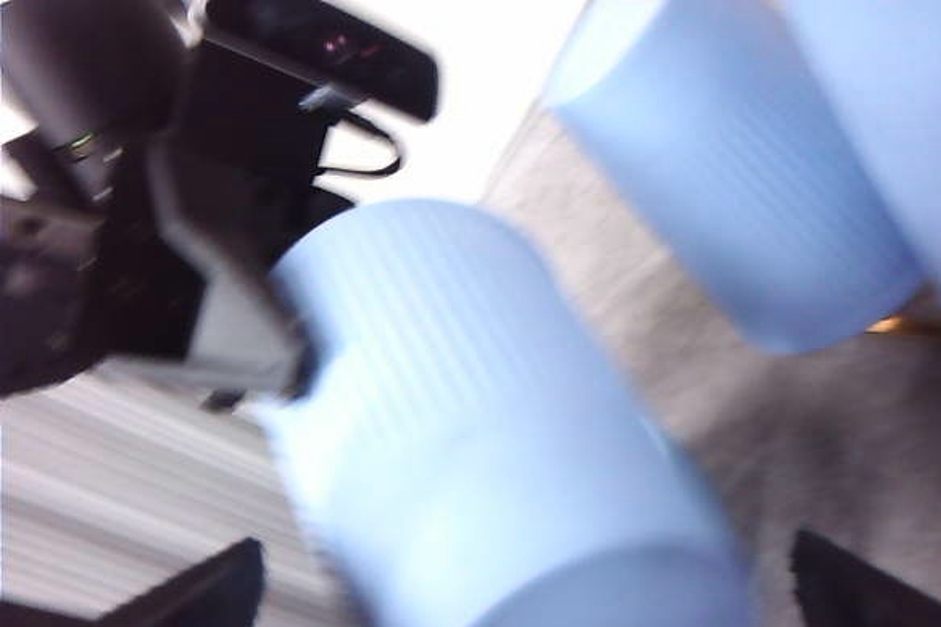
- Do you know how far the fingertips are from the cup @ 501,518 in millimeters?
- approx 11 mm
